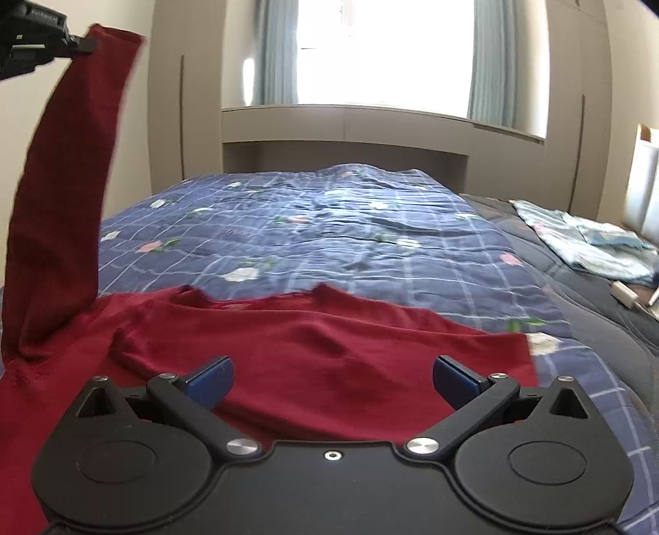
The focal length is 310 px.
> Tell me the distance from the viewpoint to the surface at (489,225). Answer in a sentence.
The surface at (489,225) is at a depth of 54.9 cm.
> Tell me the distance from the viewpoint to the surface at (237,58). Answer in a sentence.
The surface at (237,58) is at a depth of 152.4 cm.
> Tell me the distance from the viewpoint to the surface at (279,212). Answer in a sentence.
The surface at (279,212) is at a depth of 67.4 cm.
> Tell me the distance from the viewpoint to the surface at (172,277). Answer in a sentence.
The surface at (172,277) is at a depth of 38.4 cm.
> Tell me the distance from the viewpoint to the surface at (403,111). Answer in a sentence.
The surface at (403,111) is at a depth of 141.2 cm.
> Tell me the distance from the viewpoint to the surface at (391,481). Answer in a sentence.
The surface at (391,481) is at a depth of 4.5 cm.
